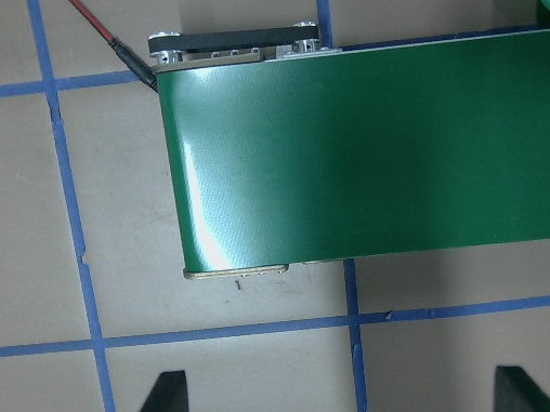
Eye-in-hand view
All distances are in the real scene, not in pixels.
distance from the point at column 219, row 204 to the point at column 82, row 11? 206 mm
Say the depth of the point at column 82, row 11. 422 mm
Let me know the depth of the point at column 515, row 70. 344 mm
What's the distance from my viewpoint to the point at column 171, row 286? 464 mm
